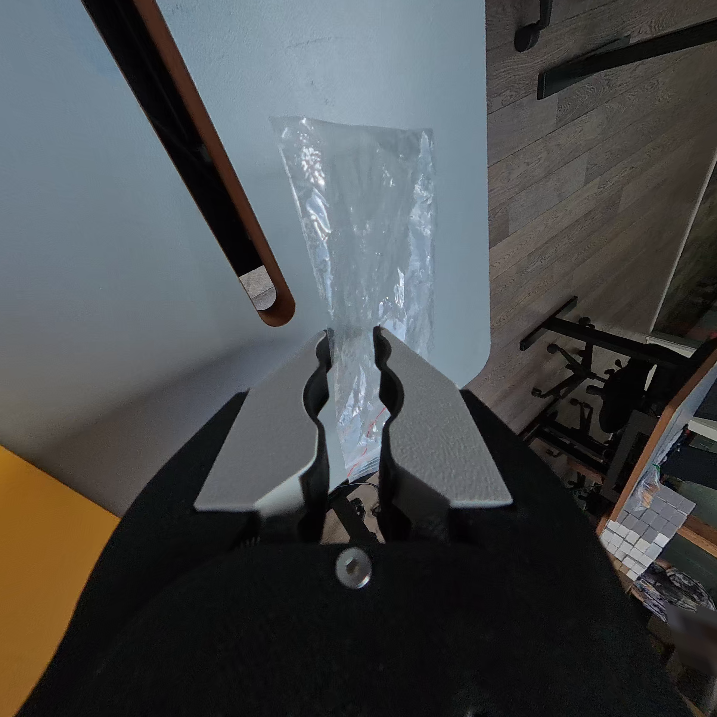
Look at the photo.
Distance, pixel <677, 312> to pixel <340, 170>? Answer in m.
4.91 m.
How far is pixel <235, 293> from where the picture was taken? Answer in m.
0.15 m.
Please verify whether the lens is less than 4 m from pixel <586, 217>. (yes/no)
Yes.
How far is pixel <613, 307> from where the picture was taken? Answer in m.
2.53 m.
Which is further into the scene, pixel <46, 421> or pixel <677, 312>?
Pixel <677, 312>.
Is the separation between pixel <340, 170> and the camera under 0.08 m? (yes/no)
No.
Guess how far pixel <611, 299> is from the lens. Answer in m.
2.43 m.
